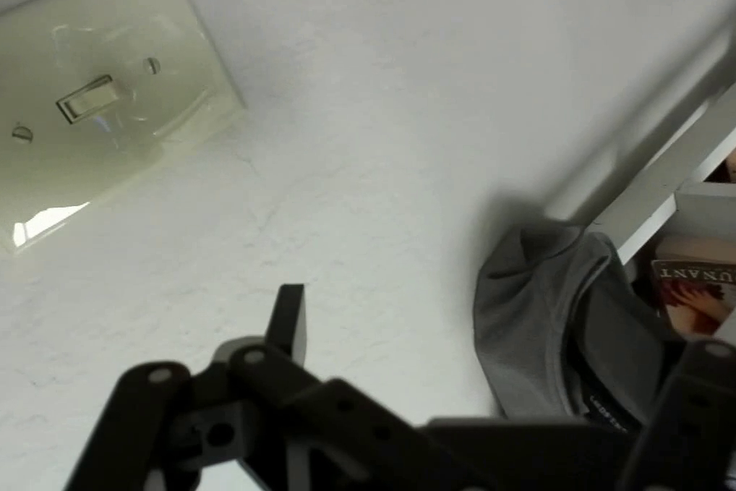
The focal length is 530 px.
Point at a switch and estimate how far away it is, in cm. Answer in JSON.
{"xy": [97, 94], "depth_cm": 22.8}
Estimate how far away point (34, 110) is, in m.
0.215
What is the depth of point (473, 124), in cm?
37.6
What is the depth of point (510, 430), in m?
0.094
